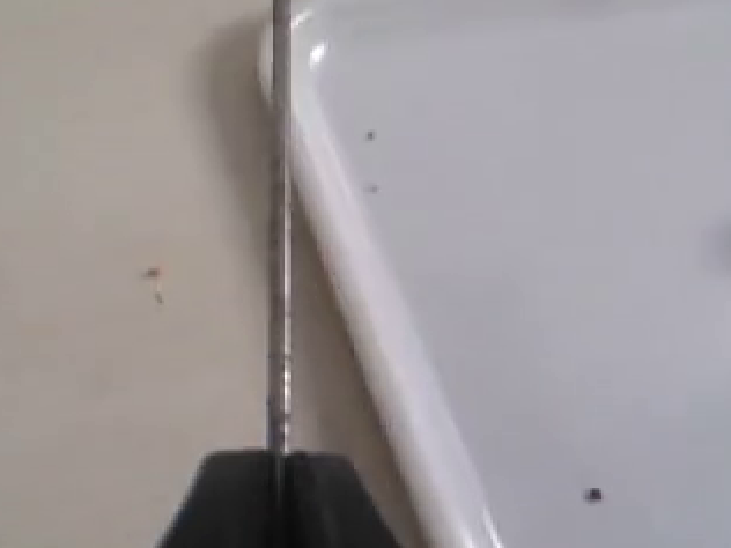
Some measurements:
Quick one: the spot at pixel 556,174 or the spot at pixel 156,417, which is farther out from the camera? Answer: The spot at pixel 556,174.
Give the depth of the spot at pixel 338,109 relative to the camera. Answer: 12.2 in.
Which is the more faraway one, the spot at pixel 98,352 or the spot at pixel 466,70? Answer: The spot at pixel 466,70.
Compute the norm of the vector from the spot at pixel 338,109 to the spot at pixel 556,174. Answer: 2.4 in.
Give the depth of the spot at pixel 651,153 relative to the camera. Answer: 12.9 in.
Is the camera more than 25 in away from the spot at pixel 193,382? Answer: No.
